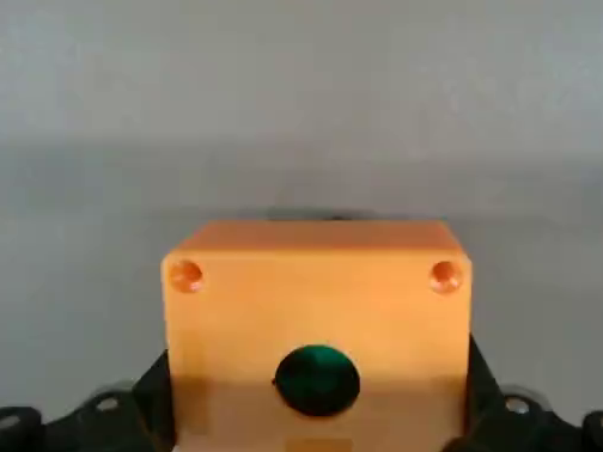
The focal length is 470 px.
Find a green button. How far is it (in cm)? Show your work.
Location: (318, 379)
Edge pixels: (273, 380), (359, 380)
Span in pixels = 359 − 273 = 86 px
Physical span ≈ 2.3 cm
Distance = focal length × physical span / span in pixels = 470 × 2.3 / 86 = 12.6 cm
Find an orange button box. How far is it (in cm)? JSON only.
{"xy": [316, 318], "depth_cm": 11.9}
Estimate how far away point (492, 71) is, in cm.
19.7
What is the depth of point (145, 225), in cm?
20.5
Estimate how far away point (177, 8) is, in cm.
19.3
